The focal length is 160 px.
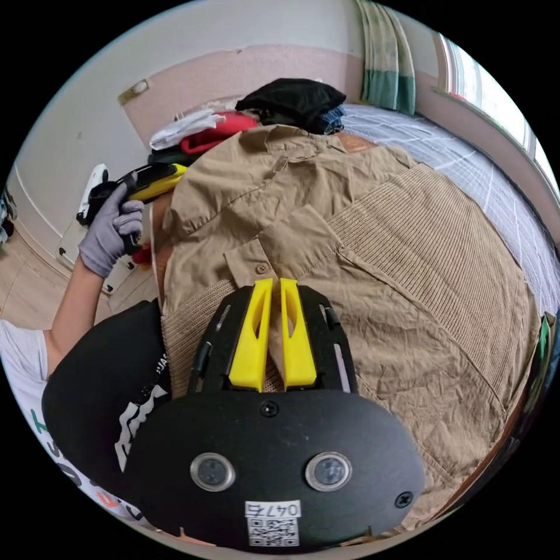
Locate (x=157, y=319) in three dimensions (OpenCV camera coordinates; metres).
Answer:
(-0.245, 0.068, 0.264)

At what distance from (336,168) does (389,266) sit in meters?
0.24

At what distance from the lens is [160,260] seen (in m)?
0.31

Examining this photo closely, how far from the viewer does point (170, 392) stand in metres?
0.20

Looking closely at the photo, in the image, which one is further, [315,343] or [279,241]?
[279,241]

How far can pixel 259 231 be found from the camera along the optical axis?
0.27 metres

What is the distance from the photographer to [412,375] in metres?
0.16

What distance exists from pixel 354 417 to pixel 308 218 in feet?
0.90

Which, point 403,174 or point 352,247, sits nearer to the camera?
point 352,247

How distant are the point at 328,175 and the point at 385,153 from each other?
0.26 meters

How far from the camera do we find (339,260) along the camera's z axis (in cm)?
23.5

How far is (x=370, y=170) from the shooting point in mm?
307

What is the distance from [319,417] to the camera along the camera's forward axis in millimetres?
42

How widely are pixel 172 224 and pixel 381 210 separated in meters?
0.43

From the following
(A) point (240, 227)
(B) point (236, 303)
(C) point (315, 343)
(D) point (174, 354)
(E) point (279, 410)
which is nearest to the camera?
(E) point (279, 410)

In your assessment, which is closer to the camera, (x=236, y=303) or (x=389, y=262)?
(x=236, y=303)

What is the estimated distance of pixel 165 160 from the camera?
0.34 metres

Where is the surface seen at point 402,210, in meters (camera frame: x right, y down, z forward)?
(0.247, -0.153, 0.263)

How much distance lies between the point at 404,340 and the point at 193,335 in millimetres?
303

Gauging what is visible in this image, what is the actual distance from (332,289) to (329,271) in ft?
0.09

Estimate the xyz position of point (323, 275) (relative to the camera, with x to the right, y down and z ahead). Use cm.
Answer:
(5.9, -1.4, 23.0)

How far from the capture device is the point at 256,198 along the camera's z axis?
28.5 cm

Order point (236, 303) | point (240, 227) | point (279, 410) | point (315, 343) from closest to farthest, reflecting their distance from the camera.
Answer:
point (279, 410) < point (315, 343) < point (236, 303) < point (240, 227)
